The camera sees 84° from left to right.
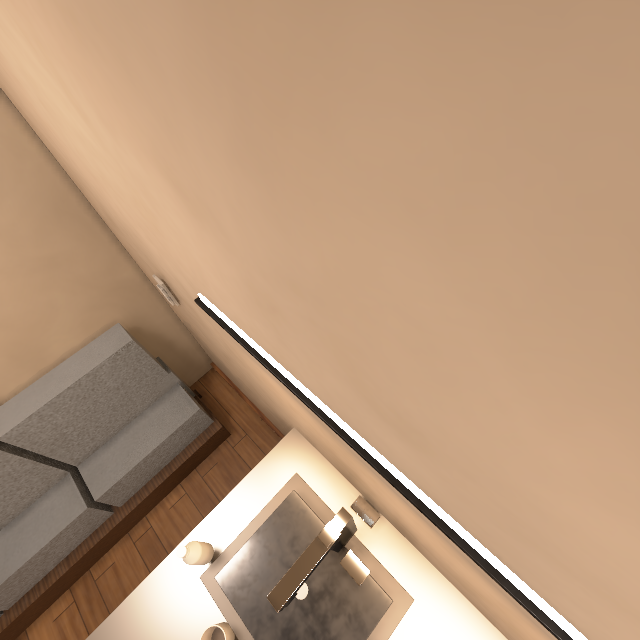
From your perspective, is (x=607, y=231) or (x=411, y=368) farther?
(x=411, y=368)

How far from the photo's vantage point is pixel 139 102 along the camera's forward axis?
400 millimetres

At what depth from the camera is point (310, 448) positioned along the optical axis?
4.850ft

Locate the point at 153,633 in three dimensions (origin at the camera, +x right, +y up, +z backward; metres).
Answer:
(-0.564, -1.062, -1.189)

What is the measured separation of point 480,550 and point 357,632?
78.3 cm

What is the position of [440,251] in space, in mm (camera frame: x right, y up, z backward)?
(73, 41, -213)

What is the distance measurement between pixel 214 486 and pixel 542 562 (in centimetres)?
224.4

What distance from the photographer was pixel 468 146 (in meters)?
0.16

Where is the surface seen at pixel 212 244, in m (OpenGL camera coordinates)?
(-0.174, 0.122, -0.567)

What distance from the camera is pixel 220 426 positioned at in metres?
2.34

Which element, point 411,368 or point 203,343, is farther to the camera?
point 203,343

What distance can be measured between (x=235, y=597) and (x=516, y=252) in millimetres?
1427

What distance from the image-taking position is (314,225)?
0.981 ft

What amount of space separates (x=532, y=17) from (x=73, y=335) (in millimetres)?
2208

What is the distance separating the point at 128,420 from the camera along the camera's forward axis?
215.0cm

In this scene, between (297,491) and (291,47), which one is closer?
(291,47)

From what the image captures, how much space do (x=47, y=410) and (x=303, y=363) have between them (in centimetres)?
172.4

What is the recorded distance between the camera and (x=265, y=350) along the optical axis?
2.751 ft

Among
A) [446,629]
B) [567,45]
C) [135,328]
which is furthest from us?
[135,328]

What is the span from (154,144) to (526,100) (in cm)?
46.0

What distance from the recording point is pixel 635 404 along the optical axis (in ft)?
0.60

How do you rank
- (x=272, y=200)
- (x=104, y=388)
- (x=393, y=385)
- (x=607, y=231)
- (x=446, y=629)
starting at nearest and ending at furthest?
(x=607, y=231) → (x=272, y=200) → (x=393, y=385) → (x=446, y=629) → (x=104, y=388)

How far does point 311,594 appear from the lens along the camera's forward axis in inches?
45.14
